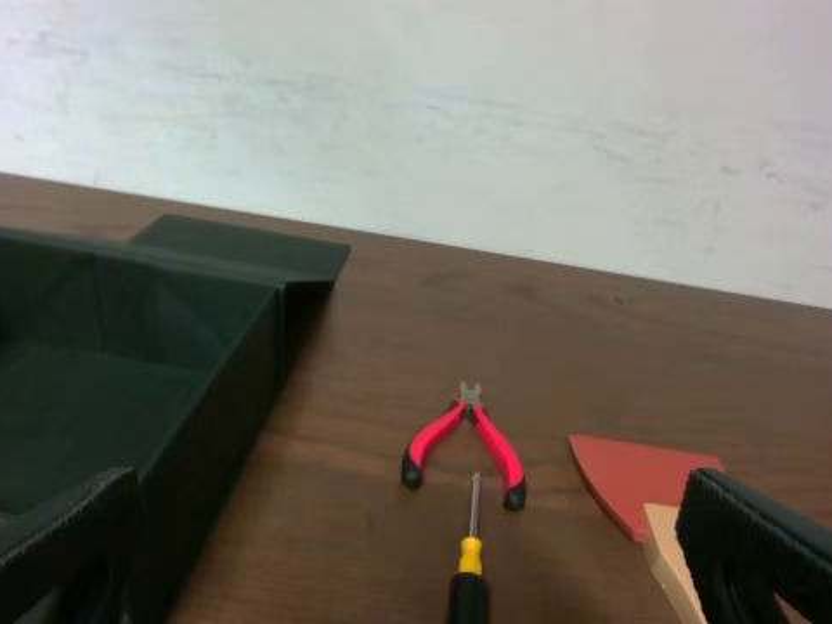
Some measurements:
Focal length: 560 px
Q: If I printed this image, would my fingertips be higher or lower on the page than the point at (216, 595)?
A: higher
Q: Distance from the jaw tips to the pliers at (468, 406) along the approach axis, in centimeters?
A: 24.4
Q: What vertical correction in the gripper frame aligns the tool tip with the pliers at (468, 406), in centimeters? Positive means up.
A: -14.4
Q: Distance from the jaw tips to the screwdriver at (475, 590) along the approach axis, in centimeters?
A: 10.4
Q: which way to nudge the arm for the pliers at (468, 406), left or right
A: right
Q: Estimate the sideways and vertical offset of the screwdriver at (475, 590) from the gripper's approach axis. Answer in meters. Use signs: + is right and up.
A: (0.030, -0.147)
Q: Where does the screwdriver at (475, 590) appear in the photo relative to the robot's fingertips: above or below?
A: below
